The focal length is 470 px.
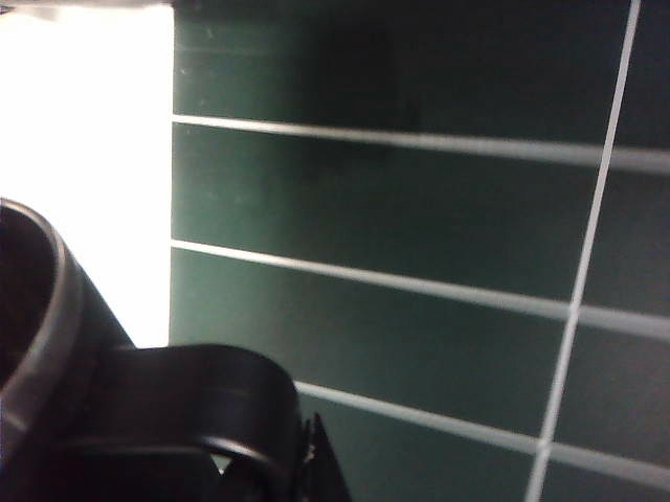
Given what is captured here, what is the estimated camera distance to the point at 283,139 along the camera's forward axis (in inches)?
10.63

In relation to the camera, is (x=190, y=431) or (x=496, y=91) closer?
(x=190, y=431)

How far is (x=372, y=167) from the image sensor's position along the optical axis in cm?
25.9

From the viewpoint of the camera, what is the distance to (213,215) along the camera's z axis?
0.957ft

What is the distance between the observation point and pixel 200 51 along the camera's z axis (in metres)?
0.274

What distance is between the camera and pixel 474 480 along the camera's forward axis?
0.902ft

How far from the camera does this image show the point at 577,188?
0.232m

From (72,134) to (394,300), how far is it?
8.53 inches

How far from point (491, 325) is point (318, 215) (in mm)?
112

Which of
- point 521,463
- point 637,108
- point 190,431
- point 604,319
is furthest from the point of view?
point 521,463

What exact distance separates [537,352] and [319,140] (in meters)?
0.163

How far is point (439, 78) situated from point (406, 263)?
9.7cm

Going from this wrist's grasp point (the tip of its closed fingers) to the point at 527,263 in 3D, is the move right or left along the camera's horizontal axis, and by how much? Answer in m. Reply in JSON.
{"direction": "right", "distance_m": 0.104}

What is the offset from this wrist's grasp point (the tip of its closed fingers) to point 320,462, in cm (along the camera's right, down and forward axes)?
(0.5, 0.0, -1.3)

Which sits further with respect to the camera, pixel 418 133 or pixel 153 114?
pixel 153 114

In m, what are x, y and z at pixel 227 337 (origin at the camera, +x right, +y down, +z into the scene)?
(-0.072, 0.056, 0.304)

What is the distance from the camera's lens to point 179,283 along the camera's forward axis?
30.7 cm

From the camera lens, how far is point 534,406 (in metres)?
0.257

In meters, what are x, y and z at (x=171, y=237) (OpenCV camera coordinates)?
(-0.108, -0.007, 0.304)

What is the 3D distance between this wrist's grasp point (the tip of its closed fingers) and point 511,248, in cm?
18.2

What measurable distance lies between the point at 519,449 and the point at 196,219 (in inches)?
9.08

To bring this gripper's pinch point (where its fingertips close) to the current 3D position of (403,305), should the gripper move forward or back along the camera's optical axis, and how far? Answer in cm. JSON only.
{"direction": "forward", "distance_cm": 17.2}

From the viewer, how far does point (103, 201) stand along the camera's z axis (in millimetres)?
299

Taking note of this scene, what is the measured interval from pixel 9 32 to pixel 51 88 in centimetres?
3.5

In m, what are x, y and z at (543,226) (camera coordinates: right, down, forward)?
(0.102, -0.012, 0.239)

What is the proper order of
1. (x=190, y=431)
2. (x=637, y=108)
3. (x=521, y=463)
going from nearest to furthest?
(x=190, y=431) → (x=637, y=108) → (x=521, y=463)

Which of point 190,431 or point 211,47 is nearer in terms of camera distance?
point 190,431
